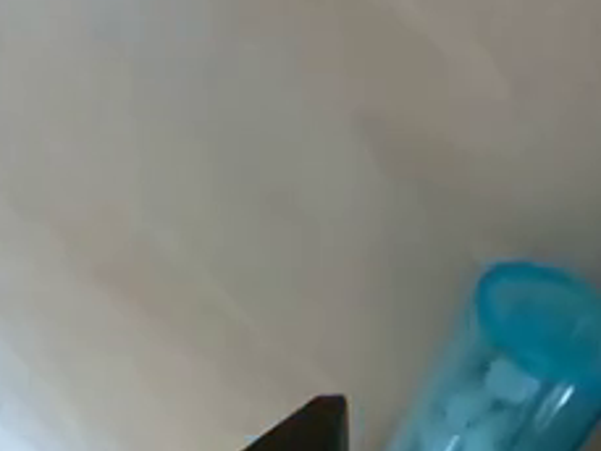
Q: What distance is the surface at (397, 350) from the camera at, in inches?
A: 5.0 in
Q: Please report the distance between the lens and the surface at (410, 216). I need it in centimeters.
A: 11.5 cm
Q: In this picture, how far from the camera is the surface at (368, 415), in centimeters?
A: 13.6 cm
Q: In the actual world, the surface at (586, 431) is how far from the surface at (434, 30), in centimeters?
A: 5.3 cm
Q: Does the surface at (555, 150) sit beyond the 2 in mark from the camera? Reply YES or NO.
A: YES
